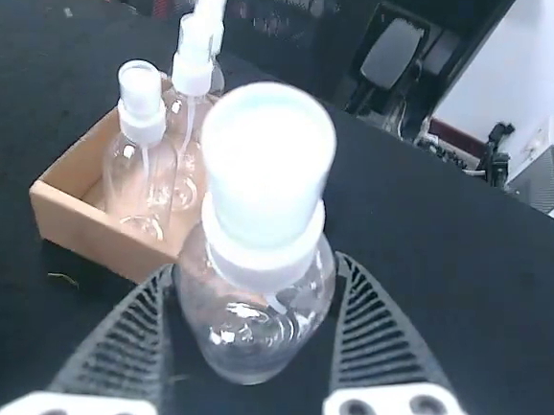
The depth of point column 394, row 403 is 77 millimetres.
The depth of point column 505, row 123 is 1449 millimetres.
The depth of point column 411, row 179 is 413 millimetres.
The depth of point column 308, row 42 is 670 millimetres.
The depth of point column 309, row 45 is 672 millimetres.
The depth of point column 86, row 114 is 356 millimetres.
